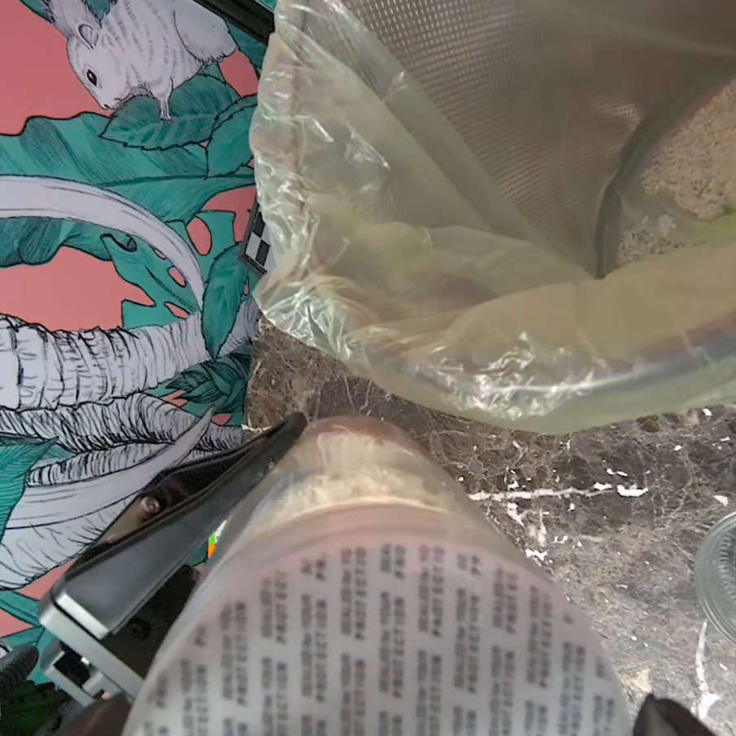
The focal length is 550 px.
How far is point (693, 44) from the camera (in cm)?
33.1
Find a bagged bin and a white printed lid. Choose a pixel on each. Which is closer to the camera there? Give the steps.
Bagged bin: pixel (494, 51), depth ≈ 28.9 cm
White printed lid: pixel (381, 712), depth ≈ 8.1 cm
Compare the depths: 8.1 < 28.9
Answer: white printed lid
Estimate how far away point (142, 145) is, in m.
0.699
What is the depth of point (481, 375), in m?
0.153
